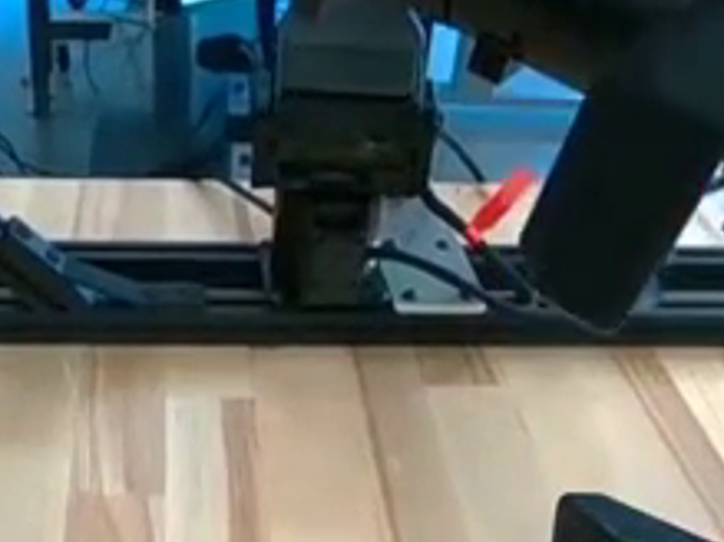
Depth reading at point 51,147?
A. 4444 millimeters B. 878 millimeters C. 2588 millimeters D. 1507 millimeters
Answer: C
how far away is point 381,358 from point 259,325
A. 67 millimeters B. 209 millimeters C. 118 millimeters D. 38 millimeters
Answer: A
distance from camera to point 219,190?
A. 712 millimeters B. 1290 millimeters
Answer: A
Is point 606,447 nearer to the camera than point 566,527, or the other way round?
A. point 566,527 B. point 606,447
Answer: A
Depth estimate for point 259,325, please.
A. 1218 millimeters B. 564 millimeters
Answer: B
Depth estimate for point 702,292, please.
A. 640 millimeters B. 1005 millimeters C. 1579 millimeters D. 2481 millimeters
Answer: A
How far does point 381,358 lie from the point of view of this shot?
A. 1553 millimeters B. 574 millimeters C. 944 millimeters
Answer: B
